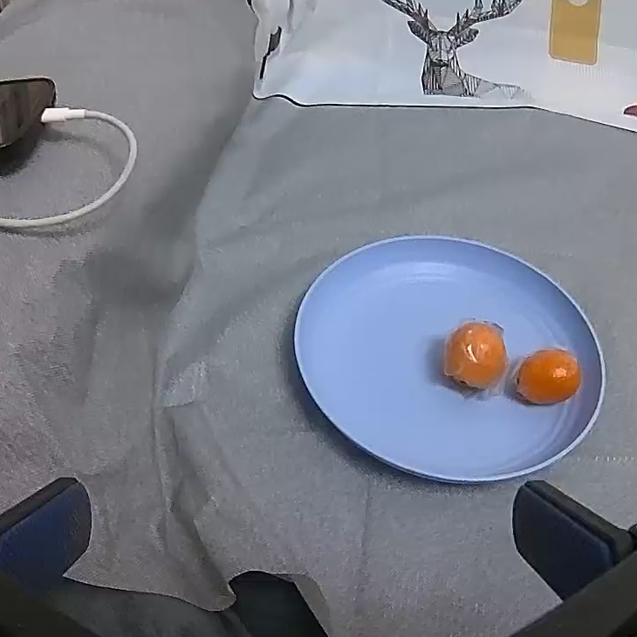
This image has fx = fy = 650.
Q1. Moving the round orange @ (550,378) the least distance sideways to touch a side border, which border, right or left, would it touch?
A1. Right

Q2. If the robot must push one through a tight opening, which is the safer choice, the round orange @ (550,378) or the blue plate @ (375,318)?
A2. The round orange

